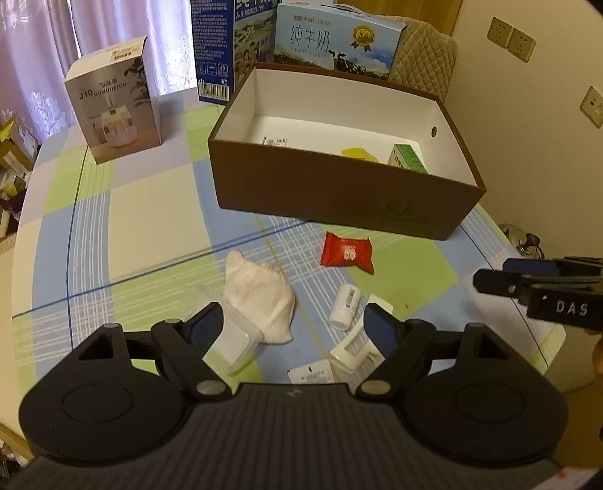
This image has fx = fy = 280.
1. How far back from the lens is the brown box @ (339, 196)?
33.2 cm.
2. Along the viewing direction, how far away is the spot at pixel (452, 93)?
81.1 cm.
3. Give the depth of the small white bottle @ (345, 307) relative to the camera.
28.8 cm.
